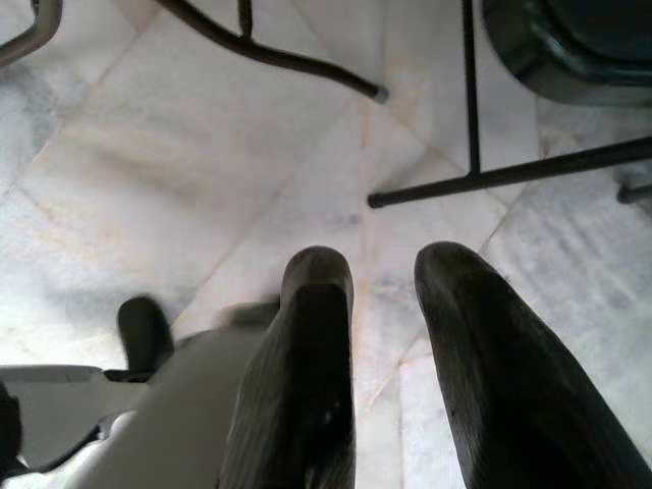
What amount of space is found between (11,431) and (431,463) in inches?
23.02

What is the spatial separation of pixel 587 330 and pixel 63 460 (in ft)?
2.488

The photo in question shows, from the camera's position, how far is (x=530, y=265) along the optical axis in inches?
27.08

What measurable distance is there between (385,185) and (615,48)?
1.291 feet

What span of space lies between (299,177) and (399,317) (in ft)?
0.907

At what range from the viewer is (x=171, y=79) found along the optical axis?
2.085 ft

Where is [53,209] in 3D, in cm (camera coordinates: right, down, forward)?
(-41.6, -5.0, 62.2)

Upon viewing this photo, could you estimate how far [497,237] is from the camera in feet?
2.237

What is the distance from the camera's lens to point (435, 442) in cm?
67.5

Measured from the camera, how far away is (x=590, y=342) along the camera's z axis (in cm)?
70.1

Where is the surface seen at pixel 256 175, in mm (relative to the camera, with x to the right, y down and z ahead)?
(-111, -104, 645)

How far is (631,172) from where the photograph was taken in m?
0.710

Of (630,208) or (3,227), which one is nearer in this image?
(3,227)

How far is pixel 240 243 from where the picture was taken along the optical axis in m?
0.643

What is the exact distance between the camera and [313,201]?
652mm

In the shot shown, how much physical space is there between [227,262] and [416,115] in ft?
1.259

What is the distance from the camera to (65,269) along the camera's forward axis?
623 millimetres

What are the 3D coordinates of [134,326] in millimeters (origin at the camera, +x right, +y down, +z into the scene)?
(-247, 109, 528)

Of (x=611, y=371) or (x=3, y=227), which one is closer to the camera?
(x=3, y=227)

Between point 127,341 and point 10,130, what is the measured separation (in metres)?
0.383
